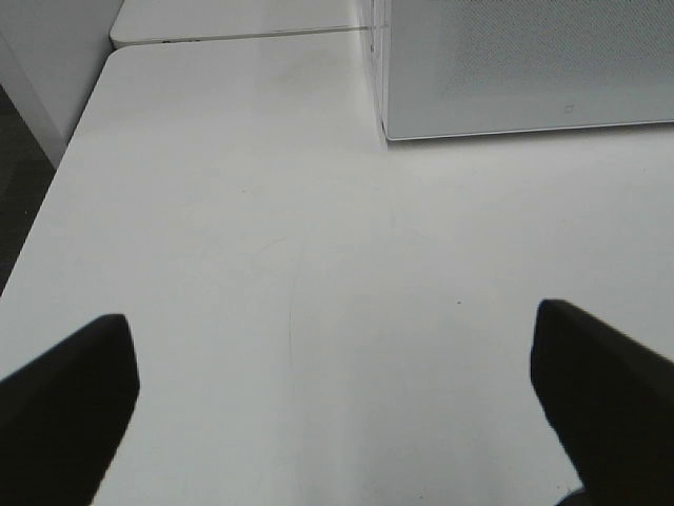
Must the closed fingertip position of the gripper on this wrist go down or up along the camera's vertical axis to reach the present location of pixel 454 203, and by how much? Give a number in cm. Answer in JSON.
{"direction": "up", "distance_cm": 5.5}

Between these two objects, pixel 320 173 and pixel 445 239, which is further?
pixel 320 173

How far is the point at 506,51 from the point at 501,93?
0.043 metres

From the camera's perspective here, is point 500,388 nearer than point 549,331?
No

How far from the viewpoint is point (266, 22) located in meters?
0.704

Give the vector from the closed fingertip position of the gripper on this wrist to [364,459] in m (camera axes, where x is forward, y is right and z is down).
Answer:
(0.209, 0.019, 0.113)

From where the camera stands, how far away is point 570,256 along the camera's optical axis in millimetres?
422

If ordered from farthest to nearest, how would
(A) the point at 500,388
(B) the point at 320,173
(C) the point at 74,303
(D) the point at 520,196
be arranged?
(B) the point at 320,173, (D) the point at 520,196, (C) the point at 74,303, (A) the point at 500,388

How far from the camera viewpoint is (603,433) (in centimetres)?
9.5

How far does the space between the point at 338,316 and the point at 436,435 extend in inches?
4.33

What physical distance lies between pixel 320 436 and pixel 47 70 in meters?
0.462

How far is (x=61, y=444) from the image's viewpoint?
92mm

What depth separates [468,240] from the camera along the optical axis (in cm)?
44.0

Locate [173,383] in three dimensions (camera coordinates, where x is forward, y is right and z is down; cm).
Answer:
(37.1, -11.5, 10.9)

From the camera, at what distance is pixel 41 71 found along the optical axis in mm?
531

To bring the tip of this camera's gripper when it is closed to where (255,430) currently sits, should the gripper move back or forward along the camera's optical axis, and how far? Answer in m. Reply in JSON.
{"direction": "forward", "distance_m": 0.225}

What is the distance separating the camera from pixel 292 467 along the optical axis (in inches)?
12.96

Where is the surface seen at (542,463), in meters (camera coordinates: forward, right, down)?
(0.323, 0.128, 0.143)

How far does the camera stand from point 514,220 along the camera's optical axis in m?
0.450

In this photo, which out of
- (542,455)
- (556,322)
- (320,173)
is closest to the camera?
(556,322)

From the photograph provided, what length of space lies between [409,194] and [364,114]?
129 mm

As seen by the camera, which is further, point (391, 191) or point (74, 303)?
point (391, 191)

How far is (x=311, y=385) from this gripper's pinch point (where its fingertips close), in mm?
255

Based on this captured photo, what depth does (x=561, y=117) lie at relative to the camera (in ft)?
1.626

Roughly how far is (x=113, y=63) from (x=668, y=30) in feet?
1.965

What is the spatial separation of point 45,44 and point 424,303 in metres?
0.463

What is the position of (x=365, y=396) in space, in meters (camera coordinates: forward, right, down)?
(0.356, 0.021, 0.114)
